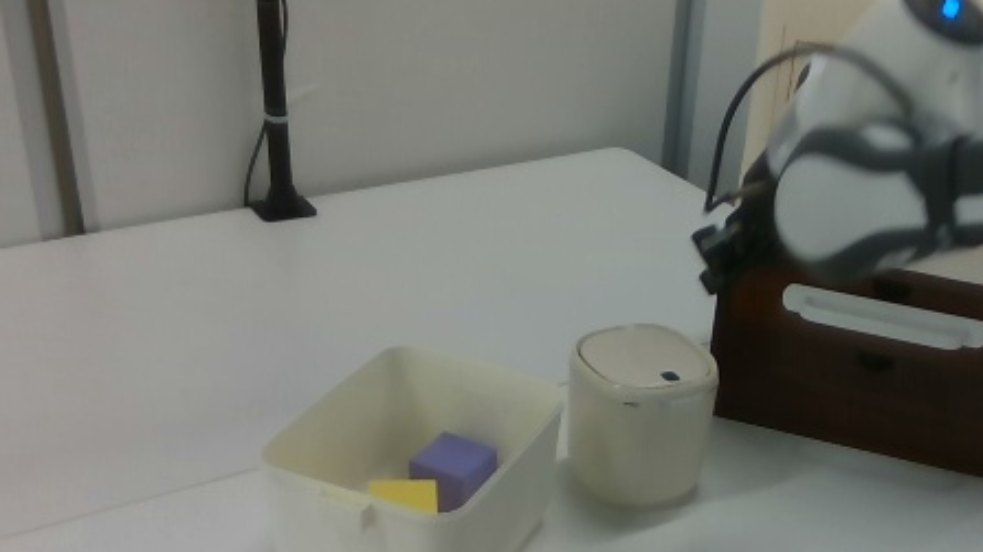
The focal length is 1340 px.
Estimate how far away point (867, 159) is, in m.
0.828
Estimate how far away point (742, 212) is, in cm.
106.5
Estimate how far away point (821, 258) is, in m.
0.869
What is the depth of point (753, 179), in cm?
104.8
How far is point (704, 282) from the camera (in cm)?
116.9
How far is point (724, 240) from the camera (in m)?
1.081
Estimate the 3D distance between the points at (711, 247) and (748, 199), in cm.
5.0
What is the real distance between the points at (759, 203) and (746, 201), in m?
0.016
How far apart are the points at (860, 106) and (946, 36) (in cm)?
7.7
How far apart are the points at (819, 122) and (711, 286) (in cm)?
23.7
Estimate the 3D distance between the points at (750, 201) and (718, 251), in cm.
5.0
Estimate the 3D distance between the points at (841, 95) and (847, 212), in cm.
13.4
